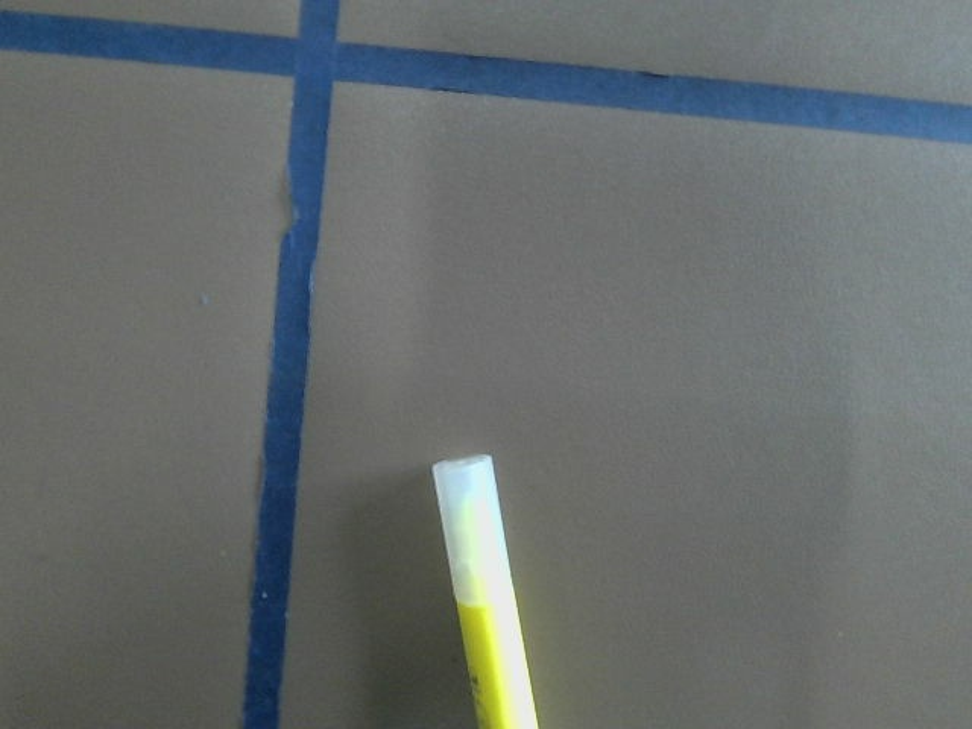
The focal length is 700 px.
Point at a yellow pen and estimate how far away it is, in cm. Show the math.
Location: (467, 494)
Endpoints: (456, 600), (513, 590)
Size in pixels = √((513 − 456)² + (600 − 590)²) = 58 px
Physical size ≈ 1.5 cm
Depth = focal length × physical size ÷ size in pixels = 700 × 1.5 ÷ 58 = 18.1 cm
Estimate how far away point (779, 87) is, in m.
0.19
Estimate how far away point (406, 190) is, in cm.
18.6
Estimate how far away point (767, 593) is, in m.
0.19
